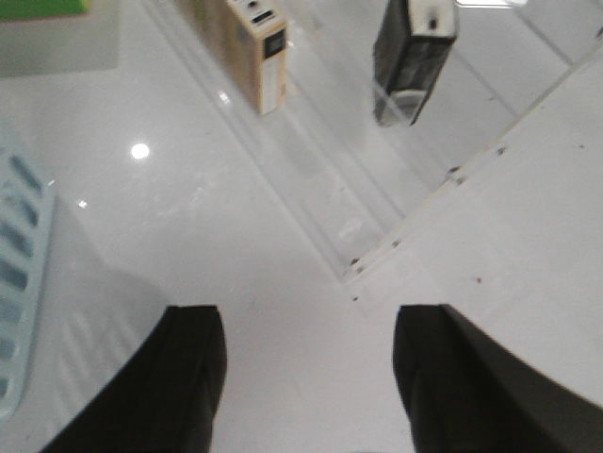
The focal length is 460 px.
nearer the camera, the spot at pixel <204, 427> or the spot at pixel <100, 89>: the spot at pixel <204, 427>
sensor-to-spot at pixel <334, 226> distance: 34.1 centimetres
camera range to the spot at pixel <156, 396>: 8.1 centimetres
closer to viewer the spot at pixel <427, 36> vs the spot at pixel <314, 226>: the spot at pixel <427, 36>
distance camera to the spot at pixel <552, 157>: 37.1 centimetres
